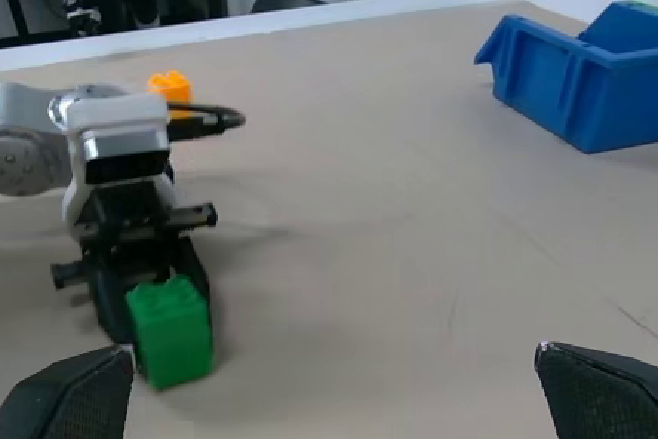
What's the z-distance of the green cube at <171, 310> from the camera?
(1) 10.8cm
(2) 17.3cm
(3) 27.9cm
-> 3
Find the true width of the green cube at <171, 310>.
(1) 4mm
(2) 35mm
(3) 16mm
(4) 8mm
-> 2
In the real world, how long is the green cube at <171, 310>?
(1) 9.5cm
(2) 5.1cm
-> 2
